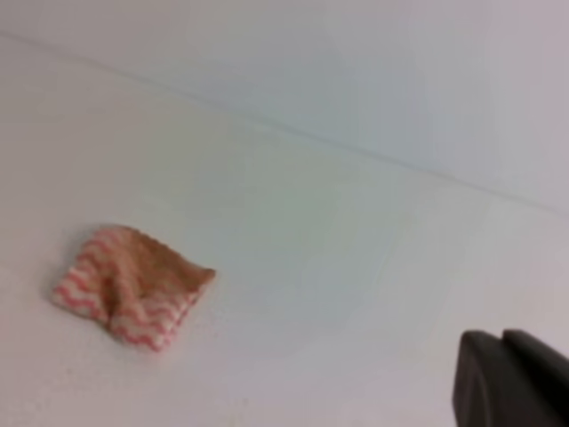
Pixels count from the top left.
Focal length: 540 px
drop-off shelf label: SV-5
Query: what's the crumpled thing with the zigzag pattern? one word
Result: Cloth
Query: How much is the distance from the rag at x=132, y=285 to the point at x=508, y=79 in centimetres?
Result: The 3D distance between the rag at x=132, y=285 and the point at x=508, y=79 comes to 43.6 centimeters.
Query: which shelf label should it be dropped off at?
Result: It should go to the shelf labelled SV-5.
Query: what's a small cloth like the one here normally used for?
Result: It's normally used for wiping or drying things.
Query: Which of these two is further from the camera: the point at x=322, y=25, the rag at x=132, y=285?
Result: Of the pair the point at x=322, y=25 and the rag at x=132, y=285, the one farther out is the point at x=322, y=25.
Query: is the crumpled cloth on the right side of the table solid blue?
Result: No, the cloth is on the left and it's reddish-orange with a pale zigzag pattern.
